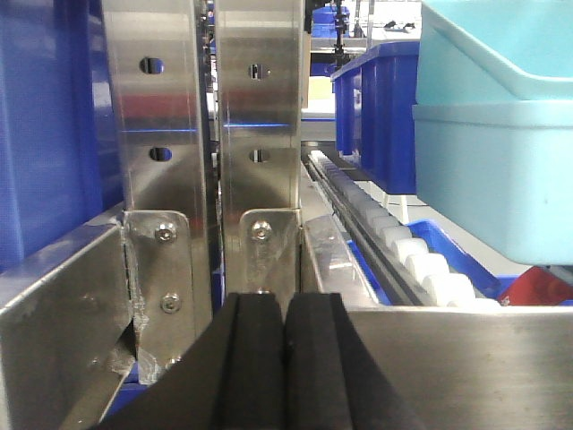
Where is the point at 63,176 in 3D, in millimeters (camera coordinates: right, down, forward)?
(-134, -12, 280)

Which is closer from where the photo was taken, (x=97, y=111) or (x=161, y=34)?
(x=161, y=34)

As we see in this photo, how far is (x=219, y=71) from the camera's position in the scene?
0.804ft

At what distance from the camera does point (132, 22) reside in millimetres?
239

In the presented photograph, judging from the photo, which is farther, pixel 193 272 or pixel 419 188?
pixel 419 188

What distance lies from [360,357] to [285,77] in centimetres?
19.7

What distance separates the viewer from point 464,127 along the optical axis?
0.338 metres

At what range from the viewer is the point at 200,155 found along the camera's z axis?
0.241 meters

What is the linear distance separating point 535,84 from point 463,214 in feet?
0.432

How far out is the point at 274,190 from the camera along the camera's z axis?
26.5 centimetres

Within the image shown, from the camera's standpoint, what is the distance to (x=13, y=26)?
227 millimetres

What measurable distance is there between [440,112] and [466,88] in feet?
0.188

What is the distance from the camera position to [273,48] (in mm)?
238

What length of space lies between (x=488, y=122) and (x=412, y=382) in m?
0.202

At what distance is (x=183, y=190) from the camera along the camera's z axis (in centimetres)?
24.0

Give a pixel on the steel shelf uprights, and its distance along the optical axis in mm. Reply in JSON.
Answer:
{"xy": [261, 117], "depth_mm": 246}

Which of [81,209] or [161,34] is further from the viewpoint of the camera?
[81,209]

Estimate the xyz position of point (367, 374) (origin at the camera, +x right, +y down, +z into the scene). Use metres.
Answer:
(0.016, 0.032, 0.080)
